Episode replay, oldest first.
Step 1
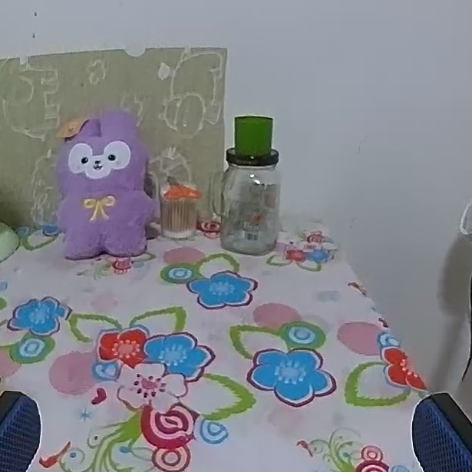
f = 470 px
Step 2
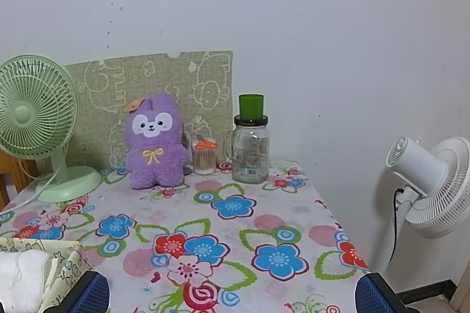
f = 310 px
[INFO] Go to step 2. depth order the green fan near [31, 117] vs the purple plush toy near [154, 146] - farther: the purple plush toy
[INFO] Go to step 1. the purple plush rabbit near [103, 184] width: 4.9 in
